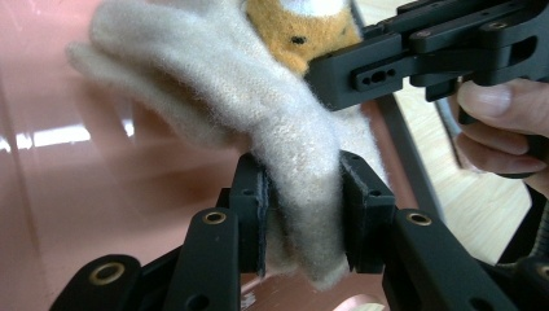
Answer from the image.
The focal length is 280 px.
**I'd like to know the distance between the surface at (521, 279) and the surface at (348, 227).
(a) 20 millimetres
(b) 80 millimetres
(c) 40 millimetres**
c

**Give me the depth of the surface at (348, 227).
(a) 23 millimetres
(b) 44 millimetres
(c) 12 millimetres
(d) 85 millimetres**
d

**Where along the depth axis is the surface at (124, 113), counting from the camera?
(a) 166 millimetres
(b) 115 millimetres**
a

